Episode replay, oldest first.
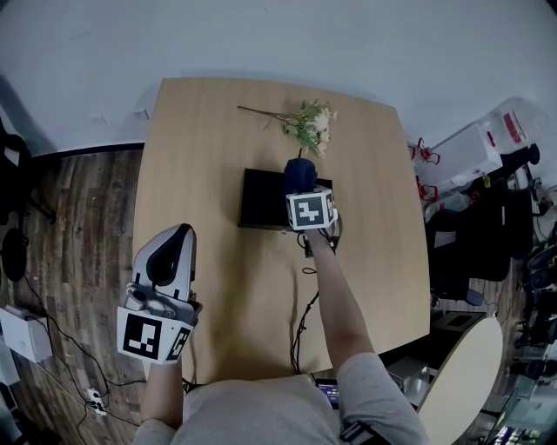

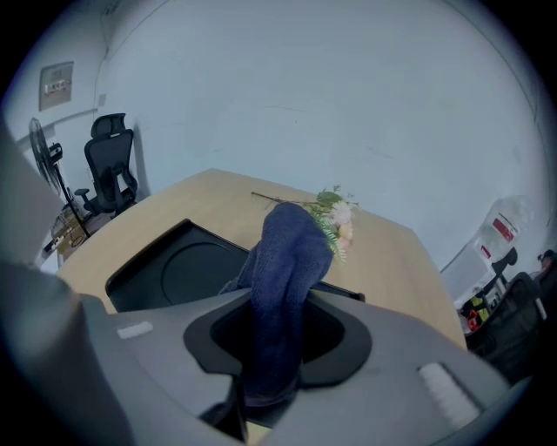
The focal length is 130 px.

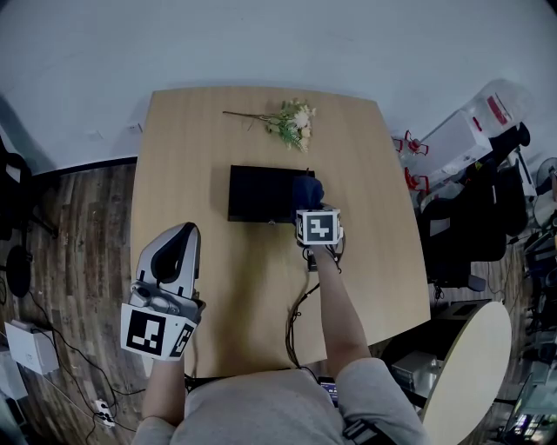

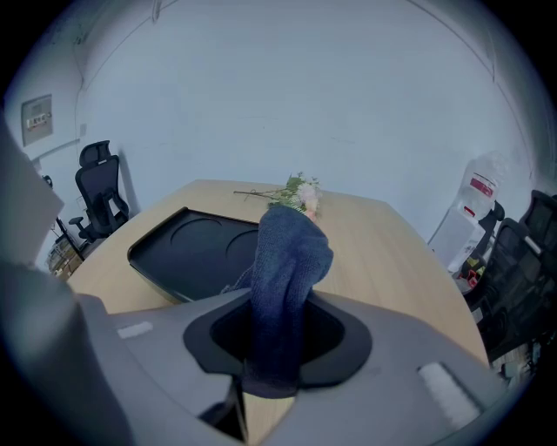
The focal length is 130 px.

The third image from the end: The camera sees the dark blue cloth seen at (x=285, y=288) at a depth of 8.1 cm.
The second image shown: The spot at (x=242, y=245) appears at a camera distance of 25.6 cm.
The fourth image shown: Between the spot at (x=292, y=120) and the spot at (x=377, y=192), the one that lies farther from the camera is the spot at (x=377, y=192).
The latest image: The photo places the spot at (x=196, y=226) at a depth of 20.5 cm.
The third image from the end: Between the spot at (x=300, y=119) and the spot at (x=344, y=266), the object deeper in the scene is the spot at (x=300, y=119).
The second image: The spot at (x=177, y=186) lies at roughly 38.9 cm from the camera.
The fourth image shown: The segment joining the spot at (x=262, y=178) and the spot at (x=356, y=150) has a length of 51.6 cm.
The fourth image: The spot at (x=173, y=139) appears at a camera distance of 62.0 cm.
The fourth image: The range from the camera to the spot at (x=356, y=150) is 55.9 cm.
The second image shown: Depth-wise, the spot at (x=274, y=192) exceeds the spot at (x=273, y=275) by 39.0 cm.
